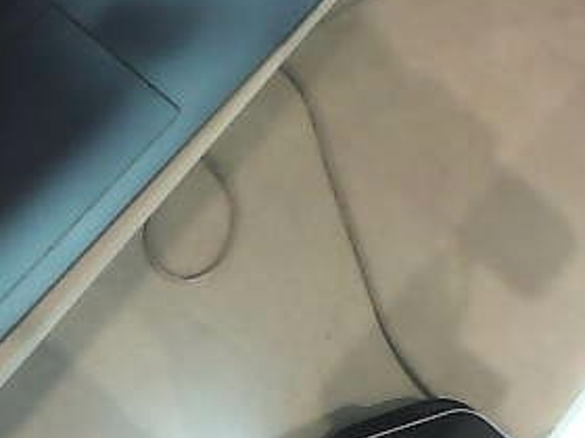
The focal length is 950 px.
Checking: how far is the point at (517, 138) from my camera right now?
1312 mm.
Please estimate how far the point at (107, 211) lies from the point at (517, 138).
1003 mm.
Quick one: depth of the point at (184, 409)?
1128 mm.
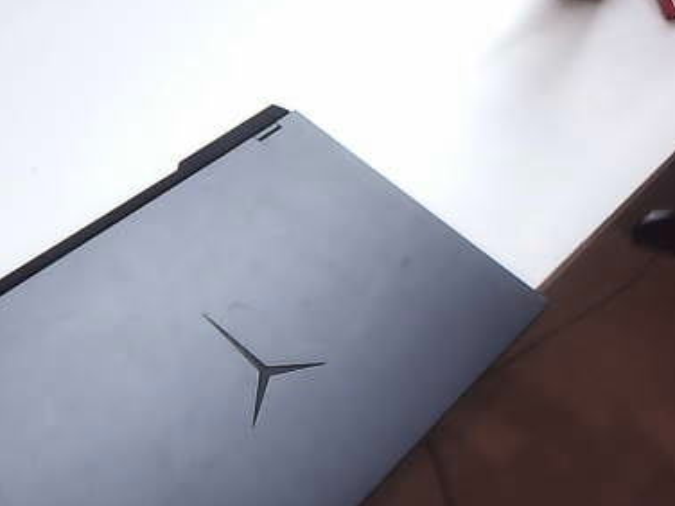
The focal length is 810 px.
Checking: how far is the point at (341, 79) from my camera right now?
705 mm.
Please estimate how far the point at (629, 257) lies from the point at (485, 70).
1004 mm.
Quick one: depth of the point at (629, 257)?
1621 mm.
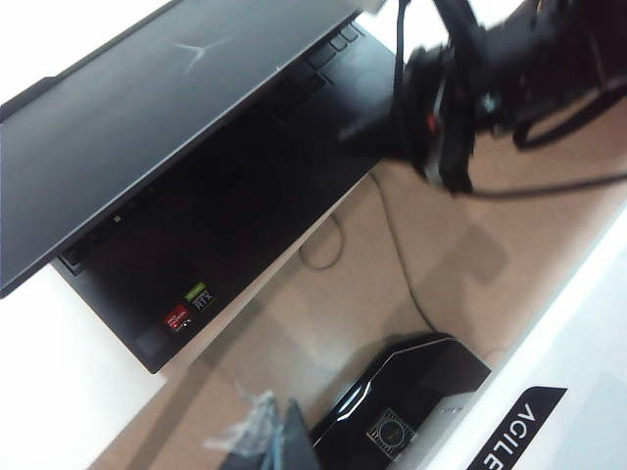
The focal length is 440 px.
Checking: how far is the point at (152, 316) from my camera right now?
343 mm.
Please estimate how far the point at (9, 30) lies from the point at (317, 258).
834 mm.
Quick one: depth of the point at (513, 322)?
1170 mm.
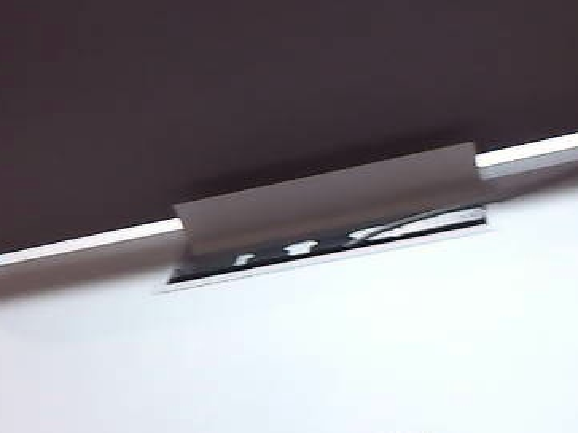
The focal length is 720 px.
Checking: how far is the point at (35, 306) from my camera right now?
915 mm.
Please estimate how far the point at (35, 306) lies from the point at (519, 18).
647 mm.
Quick one: depth of the point at (572, 61)?
756 mm.
